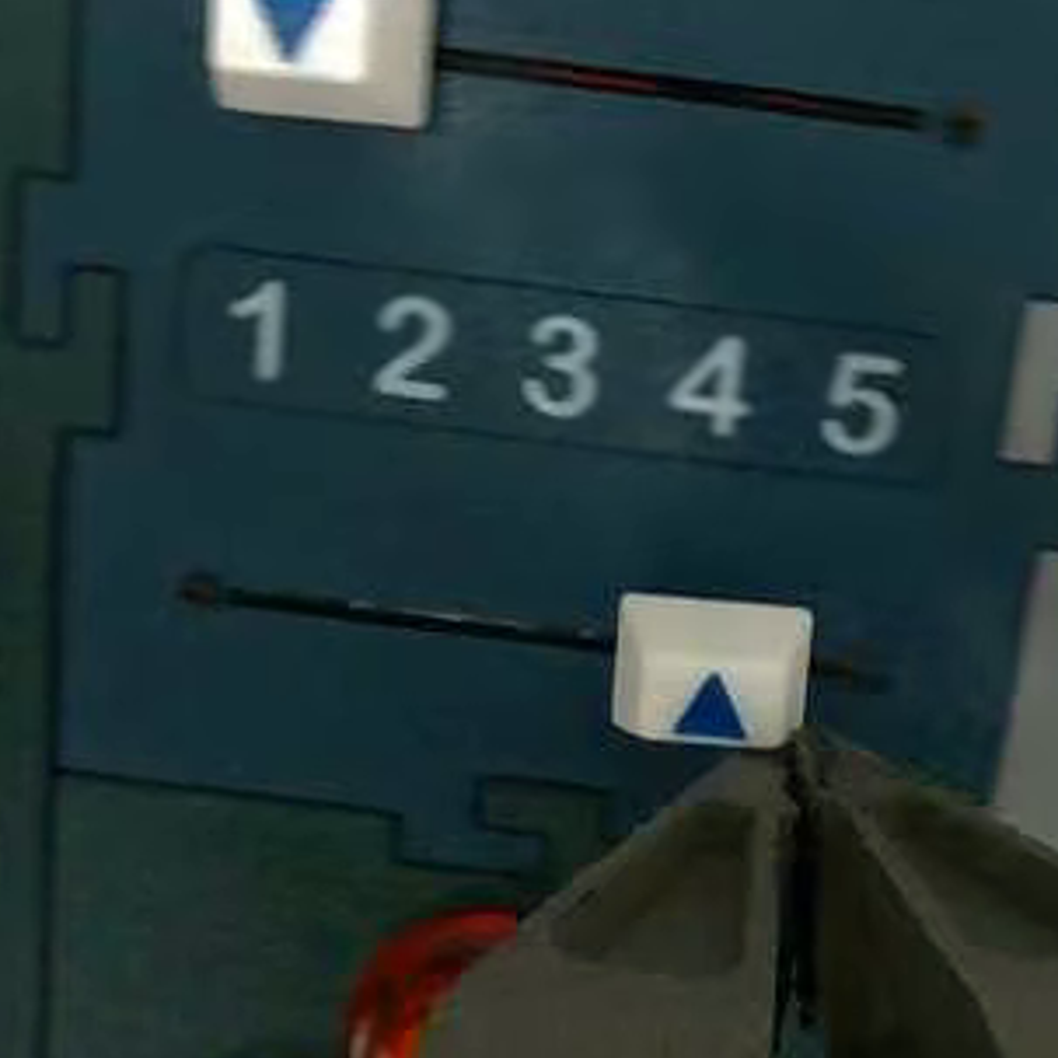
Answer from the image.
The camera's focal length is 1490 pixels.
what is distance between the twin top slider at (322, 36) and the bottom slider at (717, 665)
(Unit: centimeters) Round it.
Best guess: 7 cm.
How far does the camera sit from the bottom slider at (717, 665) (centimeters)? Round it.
About 14 cm from the camera.
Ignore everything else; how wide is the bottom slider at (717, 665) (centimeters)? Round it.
Roughly 2 cm.
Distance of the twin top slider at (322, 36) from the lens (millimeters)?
Roughly 127 mm.
